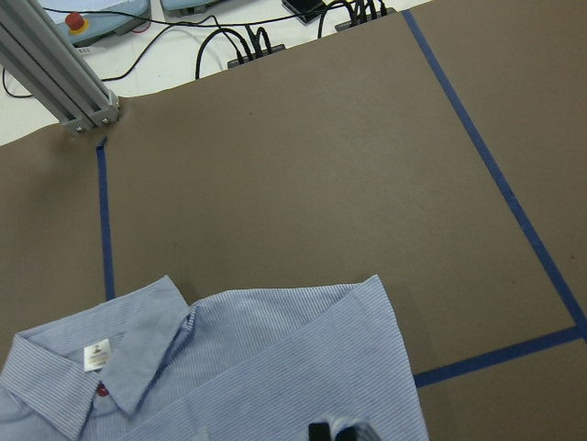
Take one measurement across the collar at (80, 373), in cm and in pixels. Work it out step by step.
Real span ≈ 15.4 cm
Edges: (19, 397), (173, 337)
Apparent span = sqrt((173 - 19)^2 + (397 - 337)^2) = 165 px
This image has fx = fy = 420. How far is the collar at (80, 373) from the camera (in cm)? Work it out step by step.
Distance = focal length * real span / apparent span = 420 * 15.4 / 165 = 39.2 cm
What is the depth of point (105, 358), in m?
0.393
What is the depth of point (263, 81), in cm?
51.0
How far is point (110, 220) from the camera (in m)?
0.461
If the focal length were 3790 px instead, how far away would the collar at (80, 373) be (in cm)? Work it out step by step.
Distance = focal length * real span / apparent span = 3790 * 15.4 / 165 = 353.7 cm
